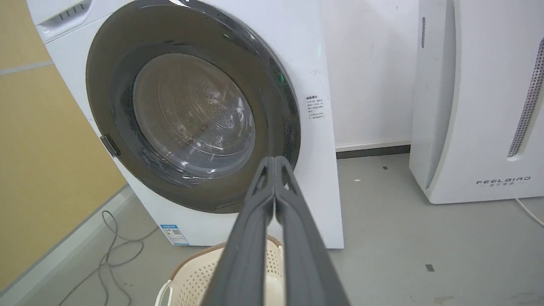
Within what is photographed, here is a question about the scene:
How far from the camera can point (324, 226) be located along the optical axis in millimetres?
573

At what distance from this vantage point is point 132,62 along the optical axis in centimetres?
41.9

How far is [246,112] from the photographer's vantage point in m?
0.476

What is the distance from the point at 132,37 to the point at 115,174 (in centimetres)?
102.9

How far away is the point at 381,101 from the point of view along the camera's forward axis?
85.4cm

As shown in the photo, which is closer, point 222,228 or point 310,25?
point 310,25

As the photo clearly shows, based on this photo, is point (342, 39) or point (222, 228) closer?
point (222, 228)

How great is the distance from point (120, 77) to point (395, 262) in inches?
32.48

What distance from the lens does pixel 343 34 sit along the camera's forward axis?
0.761 metres

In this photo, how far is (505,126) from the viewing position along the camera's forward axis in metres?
0.499

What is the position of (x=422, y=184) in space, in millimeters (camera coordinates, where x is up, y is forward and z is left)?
(-119, 721, -529)

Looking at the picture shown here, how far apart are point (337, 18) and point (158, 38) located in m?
0.631

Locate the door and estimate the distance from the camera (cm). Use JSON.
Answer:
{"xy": [106, 106], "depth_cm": 47.2}

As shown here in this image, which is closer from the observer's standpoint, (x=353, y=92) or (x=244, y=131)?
(x=244, y=131)

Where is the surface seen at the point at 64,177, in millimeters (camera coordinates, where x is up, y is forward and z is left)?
(-126, 910, 936)

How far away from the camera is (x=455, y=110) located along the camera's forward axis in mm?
512

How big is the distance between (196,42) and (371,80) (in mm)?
700

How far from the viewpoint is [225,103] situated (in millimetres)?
481
